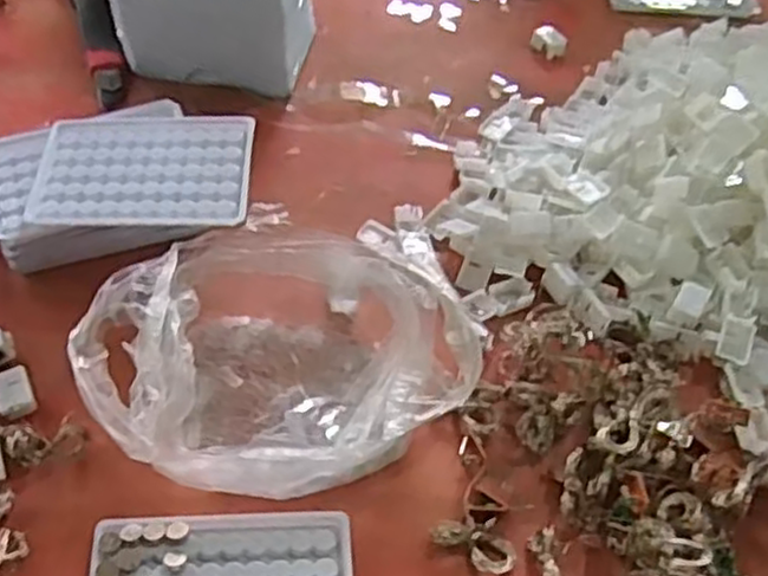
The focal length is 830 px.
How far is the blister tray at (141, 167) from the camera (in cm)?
51.1
